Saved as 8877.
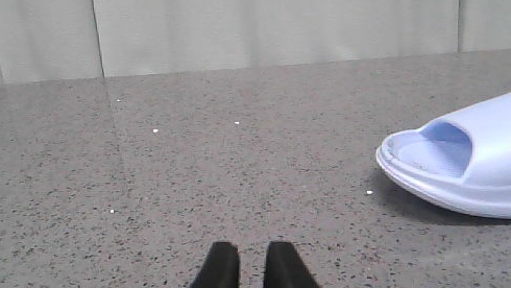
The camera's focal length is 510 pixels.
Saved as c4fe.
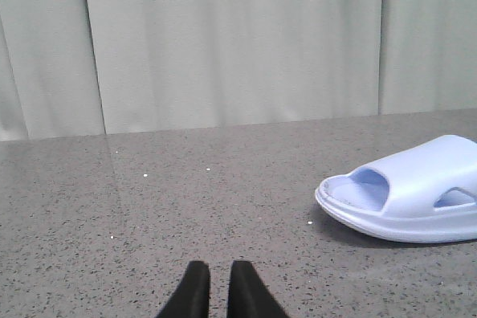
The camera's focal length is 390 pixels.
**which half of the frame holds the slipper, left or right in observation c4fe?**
right

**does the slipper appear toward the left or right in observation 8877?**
right

